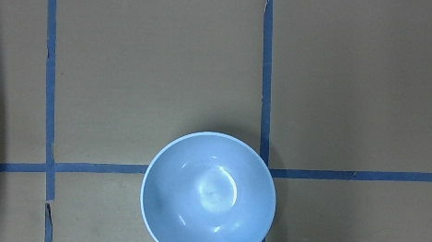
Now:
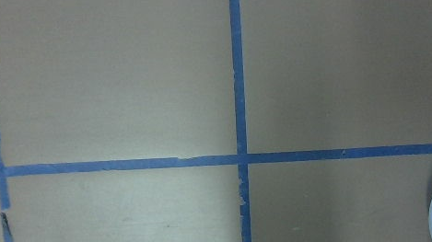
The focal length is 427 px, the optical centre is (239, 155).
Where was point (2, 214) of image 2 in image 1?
[46, 205]
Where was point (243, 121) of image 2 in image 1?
[266, 140]
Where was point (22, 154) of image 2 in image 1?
[71, 152]
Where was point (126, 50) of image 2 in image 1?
[171, 70]
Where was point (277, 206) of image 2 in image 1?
[291, 218]
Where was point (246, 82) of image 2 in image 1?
[271, 105]
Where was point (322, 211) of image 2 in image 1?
[331, 226]
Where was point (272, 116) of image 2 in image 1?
[292, 137]
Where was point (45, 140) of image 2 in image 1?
[93, 142]
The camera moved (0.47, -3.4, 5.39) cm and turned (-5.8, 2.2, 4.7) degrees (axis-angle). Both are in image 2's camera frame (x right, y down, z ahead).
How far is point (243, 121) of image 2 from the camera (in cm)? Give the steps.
Same point in image 1: (266, 140)
Lens distortion: small
Corrected for the turn = (266, 140) rotated by (5.8, -2.2, -4.7) degrees = (247, 95)
Parallax in y = 95 - 121 = -26 px
Pixels from centre = 95 - 155 = -60 px
Depth = (focal length · move down - pixels from centre · move ahead) / parallax = (427 · (-3.4) - (-60) · 5.39) / (-26) = (-1451.8 - (-323.4)) / (-26) = -1128.4 / (-26) = 43.4 cm
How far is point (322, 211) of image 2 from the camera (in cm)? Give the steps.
Same point in image 1: (331, 226)
Lens distortion: small
Corrected for the turn = (331, 226) rotated by (5.8, -2.2, -4.7) degrees = (317, 175)
Parallax in y = 175 - 211 = -36 px
Pixels from centre = 175 - 155 = 20 px
Depth = (focal length · move down - pixels from centre · move ahead) / parallax = (427 · (-3.4) - 20 · 5.39) / (-36) = (-1451.8 - 107.8) / (-36) = -1559.6 / (-36) = 43.3 cm
